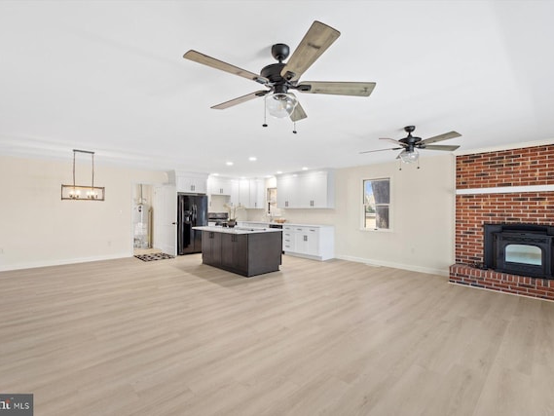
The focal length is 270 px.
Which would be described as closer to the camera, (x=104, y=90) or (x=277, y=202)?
(x=104, y=90)

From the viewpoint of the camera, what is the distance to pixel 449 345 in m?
2.69

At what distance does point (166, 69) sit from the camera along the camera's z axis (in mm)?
2218

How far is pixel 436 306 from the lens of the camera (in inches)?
148

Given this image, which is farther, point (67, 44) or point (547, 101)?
point (547, 101)

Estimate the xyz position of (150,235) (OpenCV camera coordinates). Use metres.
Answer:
(-4.55, 0.98, 9.55)

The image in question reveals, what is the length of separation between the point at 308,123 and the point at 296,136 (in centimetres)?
66

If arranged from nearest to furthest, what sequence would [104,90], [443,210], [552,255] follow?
[104,90] → [552,255] → [443,210]

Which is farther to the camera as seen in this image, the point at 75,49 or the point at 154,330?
the point at 154,330

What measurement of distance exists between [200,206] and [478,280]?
6.98 metres

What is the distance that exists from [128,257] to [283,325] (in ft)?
19.6

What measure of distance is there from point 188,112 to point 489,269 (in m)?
5.64

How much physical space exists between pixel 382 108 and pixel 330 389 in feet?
9.18

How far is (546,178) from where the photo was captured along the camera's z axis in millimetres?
4410

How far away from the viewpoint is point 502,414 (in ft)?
5.87

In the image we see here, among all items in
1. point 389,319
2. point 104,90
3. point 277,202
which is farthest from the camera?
point 277,202

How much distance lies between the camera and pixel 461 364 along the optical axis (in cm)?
236

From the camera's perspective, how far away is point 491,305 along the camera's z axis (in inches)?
150

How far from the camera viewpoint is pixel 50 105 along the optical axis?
299 centimetres

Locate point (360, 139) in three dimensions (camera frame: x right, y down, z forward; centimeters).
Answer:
(137, -111, 433)

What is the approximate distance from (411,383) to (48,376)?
291 centimetres

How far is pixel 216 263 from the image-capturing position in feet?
20.4

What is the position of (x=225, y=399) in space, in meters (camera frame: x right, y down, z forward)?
(-0.37, 1.38, 1.91)
